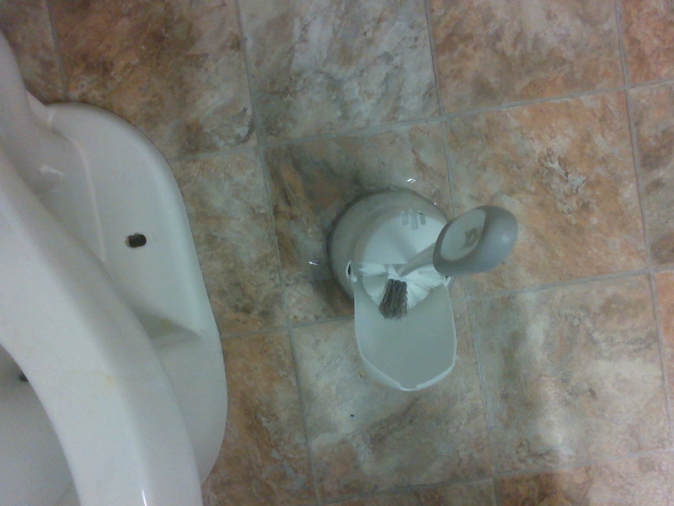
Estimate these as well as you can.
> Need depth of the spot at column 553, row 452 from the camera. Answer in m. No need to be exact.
about 0.76 m
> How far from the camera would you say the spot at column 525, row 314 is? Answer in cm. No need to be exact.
about 75 cm
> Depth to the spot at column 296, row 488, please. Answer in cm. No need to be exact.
about 77 cm
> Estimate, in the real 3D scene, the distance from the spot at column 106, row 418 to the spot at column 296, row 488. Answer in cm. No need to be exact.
about 44 cm
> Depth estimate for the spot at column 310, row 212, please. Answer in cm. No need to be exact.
about 74 cm
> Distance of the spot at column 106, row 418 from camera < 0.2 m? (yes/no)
no
